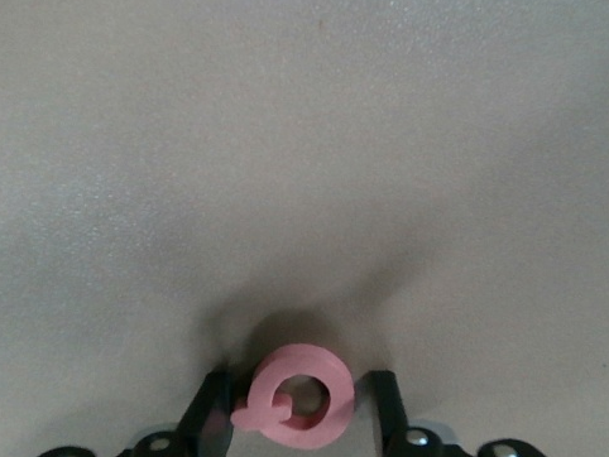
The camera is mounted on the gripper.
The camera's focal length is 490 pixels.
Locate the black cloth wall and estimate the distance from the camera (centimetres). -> I don't see a black cloth wall.
